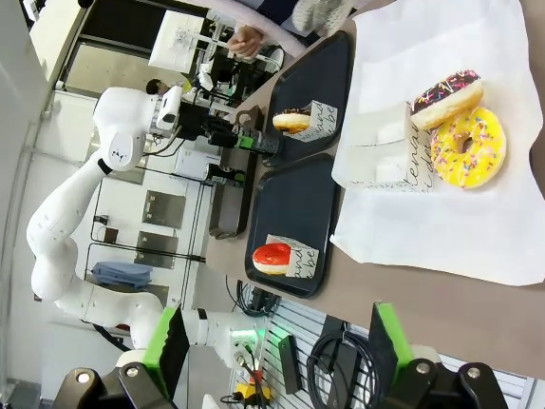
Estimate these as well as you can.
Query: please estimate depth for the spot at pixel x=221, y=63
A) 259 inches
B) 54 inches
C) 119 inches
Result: C
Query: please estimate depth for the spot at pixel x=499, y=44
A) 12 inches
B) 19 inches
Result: A
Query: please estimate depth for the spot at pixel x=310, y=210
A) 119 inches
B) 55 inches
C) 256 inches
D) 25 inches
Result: D
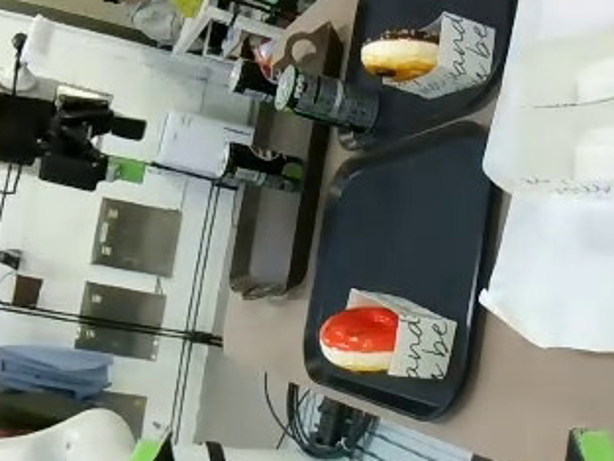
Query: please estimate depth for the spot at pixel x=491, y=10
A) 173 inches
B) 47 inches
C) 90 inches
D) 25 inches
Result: D
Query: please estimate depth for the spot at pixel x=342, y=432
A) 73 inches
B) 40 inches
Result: B
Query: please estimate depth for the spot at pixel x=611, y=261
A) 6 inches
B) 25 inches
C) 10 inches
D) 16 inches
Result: D
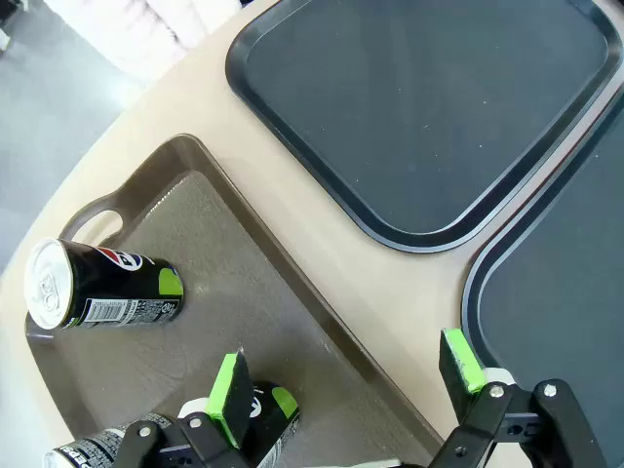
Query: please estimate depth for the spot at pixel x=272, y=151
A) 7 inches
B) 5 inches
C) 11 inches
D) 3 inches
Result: C
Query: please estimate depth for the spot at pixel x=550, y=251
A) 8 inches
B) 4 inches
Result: A
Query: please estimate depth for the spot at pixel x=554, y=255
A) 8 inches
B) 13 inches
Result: A
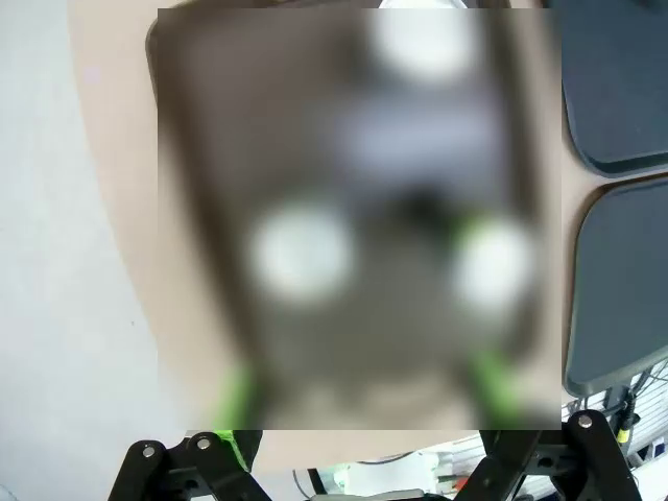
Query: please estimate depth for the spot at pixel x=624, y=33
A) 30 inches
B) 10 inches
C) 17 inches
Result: B
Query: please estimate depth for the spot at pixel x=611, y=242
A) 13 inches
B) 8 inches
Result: A
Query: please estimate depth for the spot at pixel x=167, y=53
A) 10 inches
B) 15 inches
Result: A
